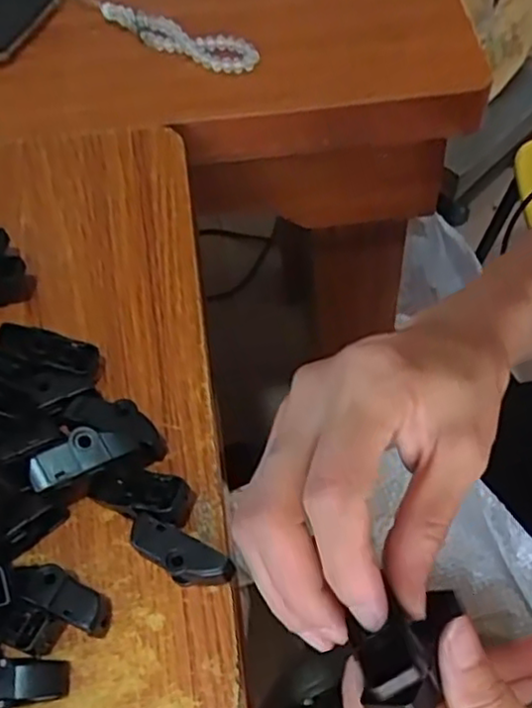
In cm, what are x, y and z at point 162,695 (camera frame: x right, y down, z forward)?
(-4.3, 14.0, 25.7)

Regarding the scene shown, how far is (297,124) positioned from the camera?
0.470 metres

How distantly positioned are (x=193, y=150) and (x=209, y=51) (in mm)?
65

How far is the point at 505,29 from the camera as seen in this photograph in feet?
3.907

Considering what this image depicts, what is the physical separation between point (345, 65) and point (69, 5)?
192 mm

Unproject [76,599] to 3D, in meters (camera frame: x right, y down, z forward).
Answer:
(-0.078, 0.102, 0.269)

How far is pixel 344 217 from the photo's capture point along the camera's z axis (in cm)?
55.9

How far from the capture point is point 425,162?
0.528 m

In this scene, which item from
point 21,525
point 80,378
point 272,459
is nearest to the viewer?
point 272,459

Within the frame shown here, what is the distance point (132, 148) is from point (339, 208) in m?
0.165

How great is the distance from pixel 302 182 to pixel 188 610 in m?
0.337

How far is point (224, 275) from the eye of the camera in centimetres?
113.8

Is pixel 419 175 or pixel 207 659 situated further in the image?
pixel 419 175

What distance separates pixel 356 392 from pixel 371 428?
0.036 ft

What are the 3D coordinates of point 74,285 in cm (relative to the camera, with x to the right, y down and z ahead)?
(-10.0, -3.0, 39.1)

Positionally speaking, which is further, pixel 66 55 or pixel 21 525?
pixel 66 55

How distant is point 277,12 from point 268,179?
0.340 ft

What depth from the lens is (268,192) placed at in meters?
0.529

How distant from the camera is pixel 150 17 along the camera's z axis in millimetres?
502

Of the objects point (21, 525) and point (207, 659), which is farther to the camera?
point (21, 525)

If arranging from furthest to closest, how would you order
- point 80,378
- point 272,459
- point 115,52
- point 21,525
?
point 115,52, point 80,378, point 21,525, point 272,459

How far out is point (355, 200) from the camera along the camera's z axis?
545 millimetres

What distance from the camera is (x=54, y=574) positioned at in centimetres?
27.6
